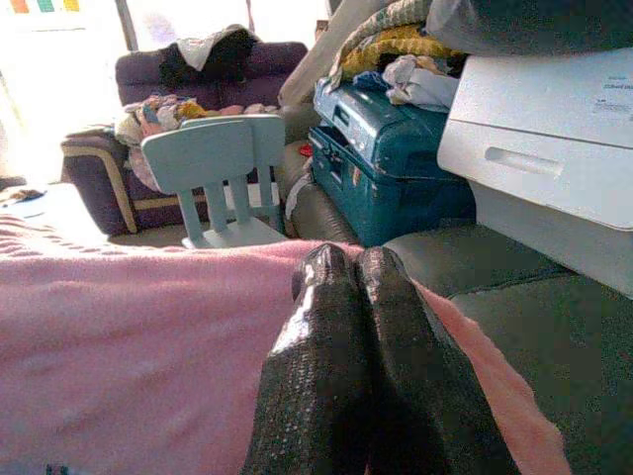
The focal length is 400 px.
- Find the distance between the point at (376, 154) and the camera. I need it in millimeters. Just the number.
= 777
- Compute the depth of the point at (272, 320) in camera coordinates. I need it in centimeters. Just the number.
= 10.8
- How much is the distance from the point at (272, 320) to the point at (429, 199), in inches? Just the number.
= 28.6
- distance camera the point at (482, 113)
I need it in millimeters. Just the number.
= 644
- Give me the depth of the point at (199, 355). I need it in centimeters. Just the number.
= 10.4
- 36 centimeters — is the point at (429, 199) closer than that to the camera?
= no
